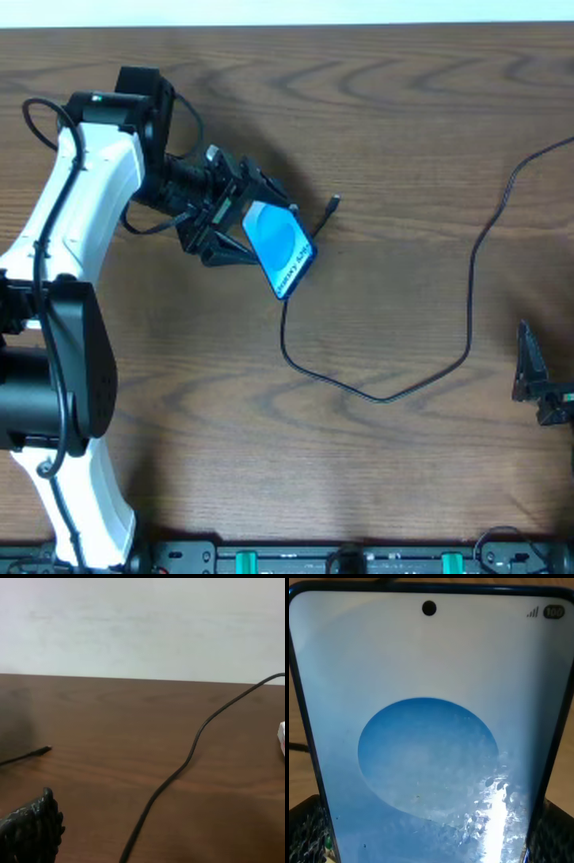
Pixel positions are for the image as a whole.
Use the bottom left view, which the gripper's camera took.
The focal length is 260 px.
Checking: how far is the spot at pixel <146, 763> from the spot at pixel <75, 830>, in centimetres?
13 cm

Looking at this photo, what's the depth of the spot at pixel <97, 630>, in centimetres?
60 cm

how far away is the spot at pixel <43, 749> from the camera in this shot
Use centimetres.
42 cm

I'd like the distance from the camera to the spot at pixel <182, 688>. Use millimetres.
580 mm

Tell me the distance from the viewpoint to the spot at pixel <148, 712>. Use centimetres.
50 cm

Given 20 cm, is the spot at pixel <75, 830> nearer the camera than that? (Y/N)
N

